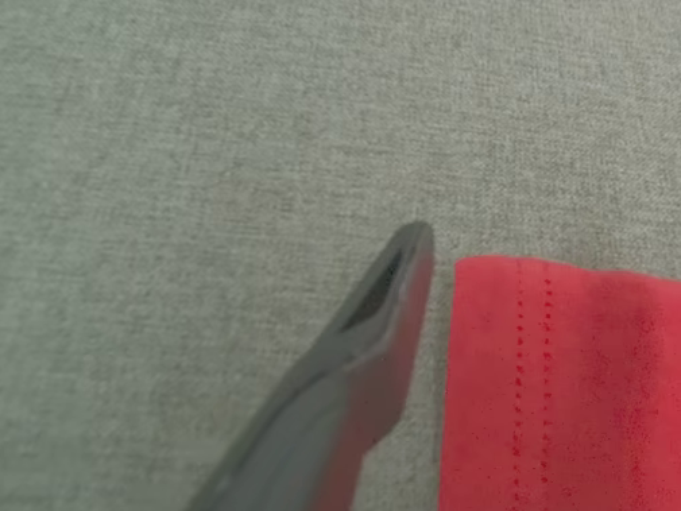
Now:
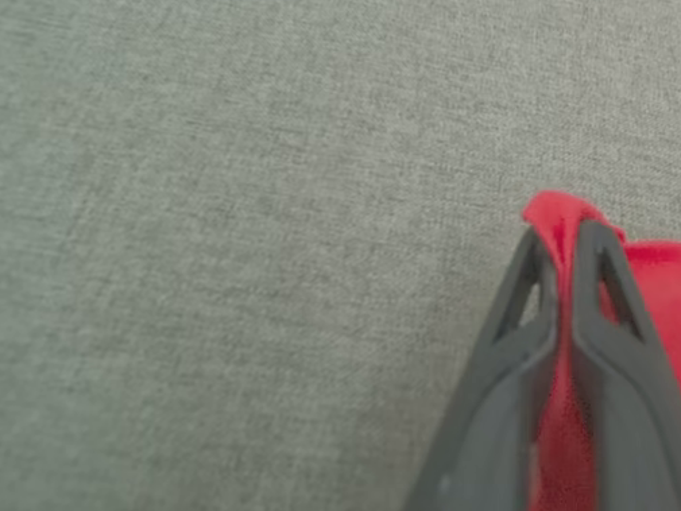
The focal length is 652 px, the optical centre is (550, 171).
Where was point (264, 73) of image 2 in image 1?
out of view
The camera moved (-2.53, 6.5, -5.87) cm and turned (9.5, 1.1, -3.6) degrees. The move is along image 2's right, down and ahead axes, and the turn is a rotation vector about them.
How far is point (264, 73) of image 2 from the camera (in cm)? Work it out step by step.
Same point in image 1: out of view, so can't triangulate
Estimated depth ≈ 14.6 cm
